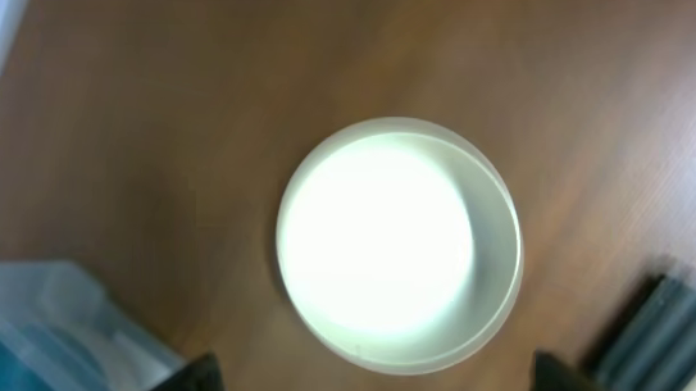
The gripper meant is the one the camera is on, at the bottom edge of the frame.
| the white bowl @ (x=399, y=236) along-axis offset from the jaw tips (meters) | 0.272 |
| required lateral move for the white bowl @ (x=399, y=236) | right |
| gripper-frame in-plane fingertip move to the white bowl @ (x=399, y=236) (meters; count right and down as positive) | (0.027, 0.100) |
